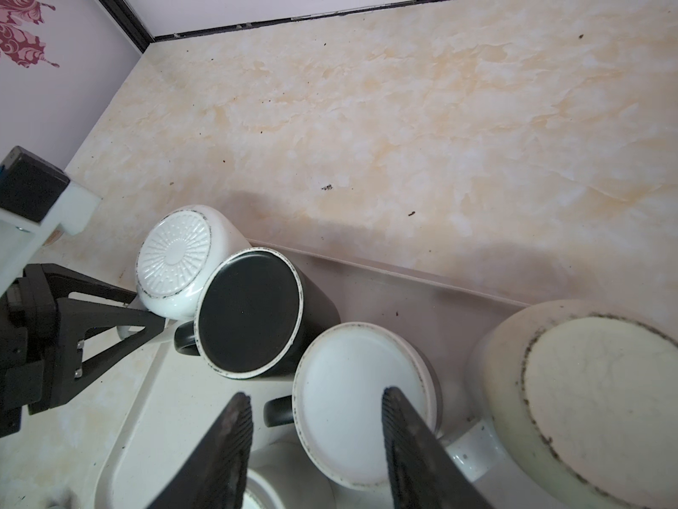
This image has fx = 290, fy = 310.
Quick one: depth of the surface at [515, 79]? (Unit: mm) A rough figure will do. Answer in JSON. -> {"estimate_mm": 312}
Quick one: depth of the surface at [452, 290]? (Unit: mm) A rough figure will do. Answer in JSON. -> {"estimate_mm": 248}
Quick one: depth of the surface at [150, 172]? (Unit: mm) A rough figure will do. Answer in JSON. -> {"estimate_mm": 415}
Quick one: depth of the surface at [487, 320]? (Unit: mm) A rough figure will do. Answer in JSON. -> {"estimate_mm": 235}
